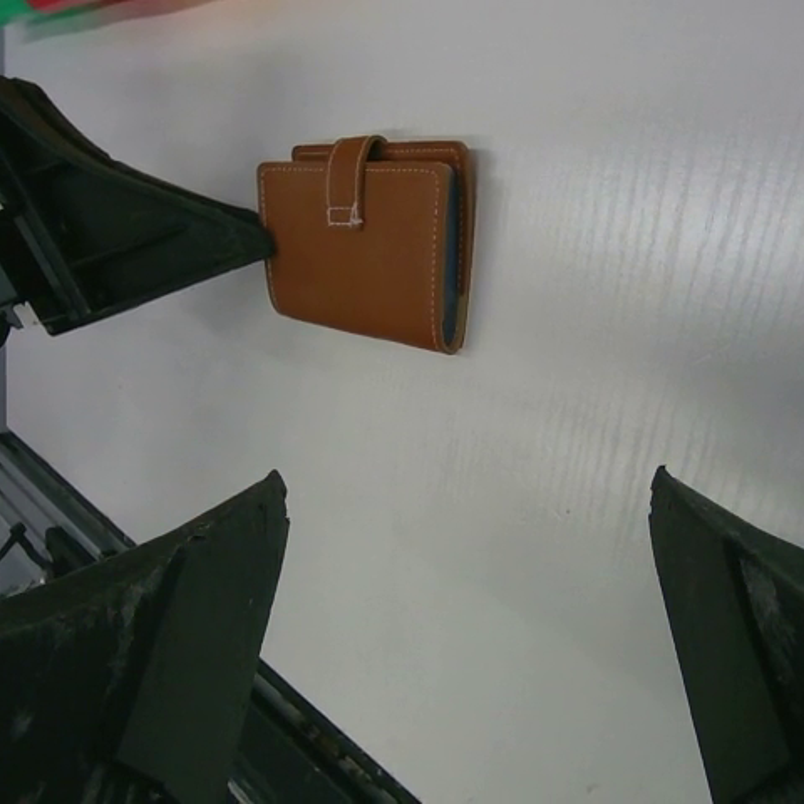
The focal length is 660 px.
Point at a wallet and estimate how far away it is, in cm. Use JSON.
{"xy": [367, 216], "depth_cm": 26.0}
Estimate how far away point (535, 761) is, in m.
0.26
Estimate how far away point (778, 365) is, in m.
0.19
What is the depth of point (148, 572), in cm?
9.2
